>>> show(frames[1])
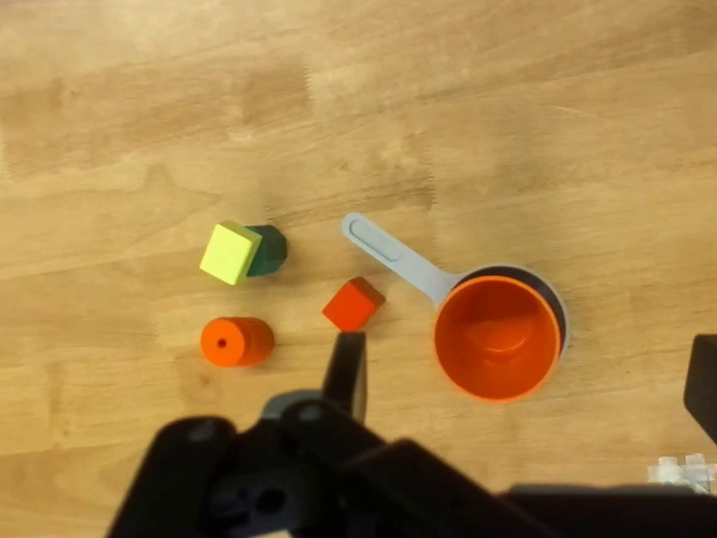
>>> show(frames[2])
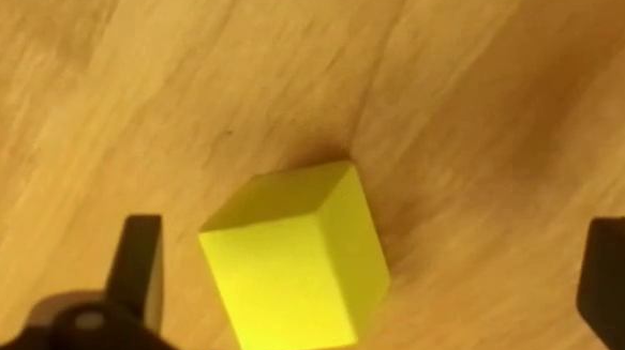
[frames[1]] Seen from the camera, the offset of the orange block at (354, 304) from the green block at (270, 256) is 63 mm to the right, 35 mm down and 11 mm back.
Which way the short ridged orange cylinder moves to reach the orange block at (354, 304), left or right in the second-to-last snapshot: right.
